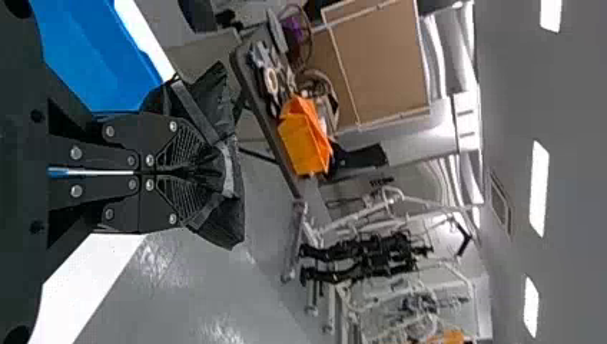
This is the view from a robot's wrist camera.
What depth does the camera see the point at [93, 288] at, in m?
0.45
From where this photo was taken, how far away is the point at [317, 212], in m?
4.30
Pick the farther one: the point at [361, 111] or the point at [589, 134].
point at [361, 111]
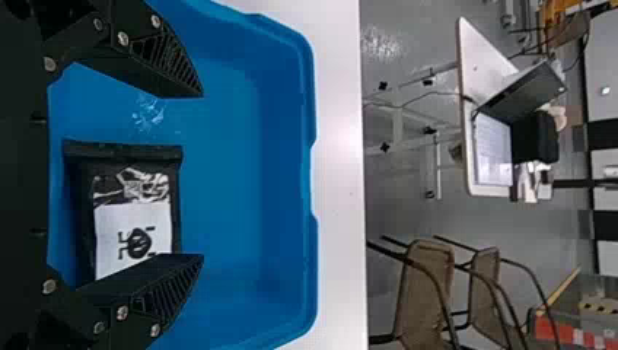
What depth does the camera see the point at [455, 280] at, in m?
2.48
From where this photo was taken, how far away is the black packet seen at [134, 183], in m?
0.27
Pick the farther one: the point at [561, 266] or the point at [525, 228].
point at [561, 266]
